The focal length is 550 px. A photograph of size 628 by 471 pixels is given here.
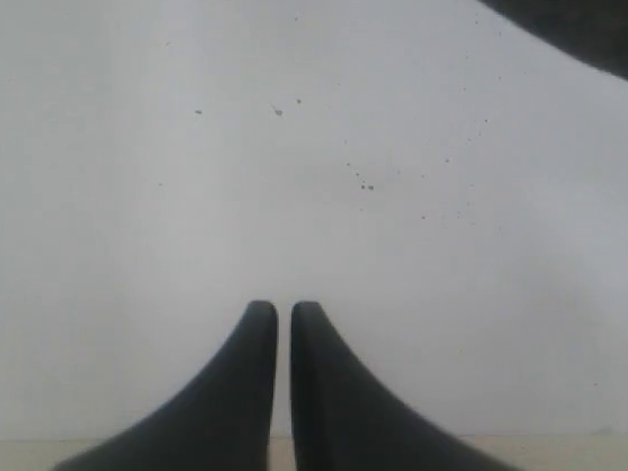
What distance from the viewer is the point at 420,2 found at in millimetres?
603

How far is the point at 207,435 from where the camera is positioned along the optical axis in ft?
0.211

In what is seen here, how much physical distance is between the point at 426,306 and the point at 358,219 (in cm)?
13.7

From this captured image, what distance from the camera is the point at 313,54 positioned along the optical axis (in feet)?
2.013

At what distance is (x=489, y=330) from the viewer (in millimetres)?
698

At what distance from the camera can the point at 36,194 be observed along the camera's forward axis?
647 mm

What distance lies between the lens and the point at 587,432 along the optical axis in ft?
2.403

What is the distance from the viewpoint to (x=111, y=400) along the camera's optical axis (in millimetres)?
712

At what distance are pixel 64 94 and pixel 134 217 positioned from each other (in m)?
0.159

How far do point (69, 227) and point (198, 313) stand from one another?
18.5 centimetres

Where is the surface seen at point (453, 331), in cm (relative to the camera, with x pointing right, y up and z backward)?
(17.1, -11.7, -69.8)

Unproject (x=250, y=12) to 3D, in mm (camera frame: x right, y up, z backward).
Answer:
(-70, 245, -601)

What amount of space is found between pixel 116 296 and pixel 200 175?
18.4 centimetres

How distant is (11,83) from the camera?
2.018ft

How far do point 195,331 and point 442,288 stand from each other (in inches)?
12.07

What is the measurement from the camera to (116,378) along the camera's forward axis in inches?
27.76

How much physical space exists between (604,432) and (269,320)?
0.768 metres

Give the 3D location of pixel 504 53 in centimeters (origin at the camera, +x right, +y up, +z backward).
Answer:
(20.9, 20.1, -61.8)
